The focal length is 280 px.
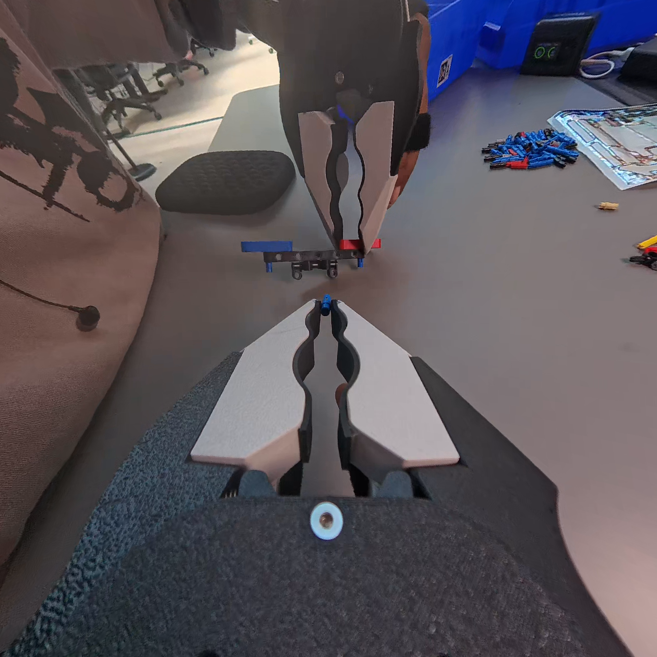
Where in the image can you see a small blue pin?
(325, 305)

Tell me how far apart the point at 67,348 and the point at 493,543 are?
0.831 ft

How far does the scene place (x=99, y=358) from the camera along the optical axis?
8.01 inches

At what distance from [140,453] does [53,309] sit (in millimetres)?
197

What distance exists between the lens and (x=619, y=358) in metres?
0.17

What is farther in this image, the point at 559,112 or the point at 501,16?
the point at 501,16

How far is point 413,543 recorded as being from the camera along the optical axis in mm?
47

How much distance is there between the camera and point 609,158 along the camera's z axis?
28.3 cm

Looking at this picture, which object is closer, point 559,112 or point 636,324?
point 636,324

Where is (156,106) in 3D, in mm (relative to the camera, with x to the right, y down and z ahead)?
(-1948, -2517, 3122)

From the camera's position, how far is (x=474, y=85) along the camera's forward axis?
45.0 cm

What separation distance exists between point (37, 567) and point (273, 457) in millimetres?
205

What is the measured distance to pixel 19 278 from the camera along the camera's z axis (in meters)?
0.18

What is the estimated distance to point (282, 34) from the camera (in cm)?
16.8

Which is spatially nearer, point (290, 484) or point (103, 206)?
point (290, 484)

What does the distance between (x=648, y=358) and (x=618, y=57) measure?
0.55 metres

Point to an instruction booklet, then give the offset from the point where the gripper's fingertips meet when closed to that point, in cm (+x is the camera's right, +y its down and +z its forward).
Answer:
(611, 142), offset (30.4, -18.5, 14.3)

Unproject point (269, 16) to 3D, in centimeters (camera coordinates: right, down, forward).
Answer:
(-3.7, -19.4, 17.1)

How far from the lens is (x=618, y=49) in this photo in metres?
0.44
